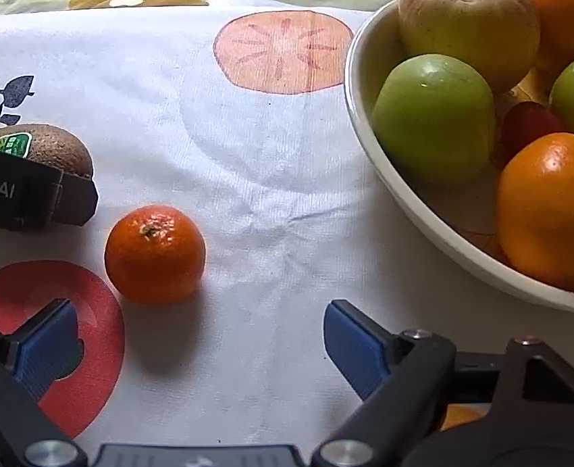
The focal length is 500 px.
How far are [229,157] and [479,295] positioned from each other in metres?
0.124

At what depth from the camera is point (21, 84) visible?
0.254m

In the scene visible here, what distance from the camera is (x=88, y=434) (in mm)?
156

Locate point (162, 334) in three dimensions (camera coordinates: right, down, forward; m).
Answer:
(-0.045, 0.038, 0.179)

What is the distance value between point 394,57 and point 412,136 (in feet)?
0.247

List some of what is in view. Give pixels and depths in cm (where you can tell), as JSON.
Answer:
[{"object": "small mandarin", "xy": [154, 253], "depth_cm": 16.7}, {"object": "cream oval bowl", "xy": [447, 213]}]

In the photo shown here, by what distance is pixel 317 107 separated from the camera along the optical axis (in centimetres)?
24.4

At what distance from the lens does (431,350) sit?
9.4 centimetres

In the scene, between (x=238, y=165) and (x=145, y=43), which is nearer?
(x=238, y=165)

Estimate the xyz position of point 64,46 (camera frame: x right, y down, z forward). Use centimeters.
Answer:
(-13.5, -11.6, 27.4)

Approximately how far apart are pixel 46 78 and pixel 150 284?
0.165 m

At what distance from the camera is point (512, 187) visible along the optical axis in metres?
0.169

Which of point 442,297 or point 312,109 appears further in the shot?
point 312,109

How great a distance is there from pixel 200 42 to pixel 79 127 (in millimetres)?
88

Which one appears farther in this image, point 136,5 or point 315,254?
point 136,5

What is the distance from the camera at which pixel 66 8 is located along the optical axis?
62.3 cm

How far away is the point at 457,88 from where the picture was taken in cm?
17.8

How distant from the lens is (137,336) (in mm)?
178
